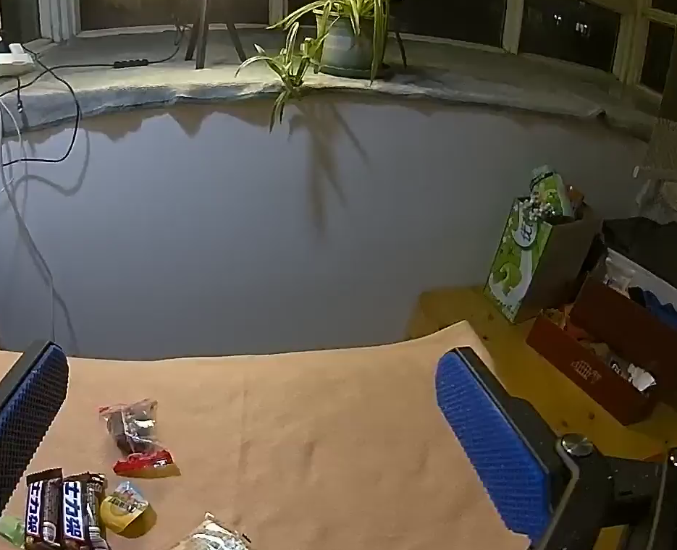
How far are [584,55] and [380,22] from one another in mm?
1506

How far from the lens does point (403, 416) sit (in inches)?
16.12

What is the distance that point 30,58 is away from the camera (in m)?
0.663

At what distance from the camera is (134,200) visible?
708 mm

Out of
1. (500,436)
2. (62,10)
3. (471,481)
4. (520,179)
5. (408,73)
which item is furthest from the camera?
(62,10)

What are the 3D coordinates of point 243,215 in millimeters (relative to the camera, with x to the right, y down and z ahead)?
(-167, -105, 772)

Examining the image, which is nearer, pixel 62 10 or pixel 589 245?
pixel 589 245

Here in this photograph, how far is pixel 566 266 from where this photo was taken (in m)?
0.877

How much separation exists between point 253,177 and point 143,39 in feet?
2.095

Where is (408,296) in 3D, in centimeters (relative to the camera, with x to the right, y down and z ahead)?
(15.5, 4.8, 97.5)

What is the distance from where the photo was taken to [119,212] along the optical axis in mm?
714

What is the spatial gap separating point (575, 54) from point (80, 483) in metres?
2.089

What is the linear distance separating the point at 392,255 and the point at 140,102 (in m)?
0.551

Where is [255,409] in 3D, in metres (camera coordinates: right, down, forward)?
(-0.072, 0.127, 0.399)

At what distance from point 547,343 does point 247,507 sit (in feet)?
2.233

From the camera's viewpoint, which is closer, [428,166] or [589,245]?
[428,166]

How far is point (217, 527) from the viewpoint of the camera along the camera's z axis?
0.903 ft

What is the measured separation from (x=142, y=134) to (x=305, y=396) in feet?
1.643

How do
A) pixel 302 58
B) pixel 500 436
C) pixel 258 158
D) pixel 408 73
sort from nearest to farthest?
1. pixel 500 436
2. pixel 302 58
3. pixel 258 158
4. pixel 408 73

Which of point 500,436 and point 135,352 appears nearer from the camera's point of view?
point 500,436

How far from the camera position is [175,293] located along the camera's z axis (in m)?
0.838

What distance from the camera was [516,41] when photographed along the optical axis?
144.8 cm

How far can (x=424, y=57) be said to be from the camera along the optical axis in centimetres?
101.4
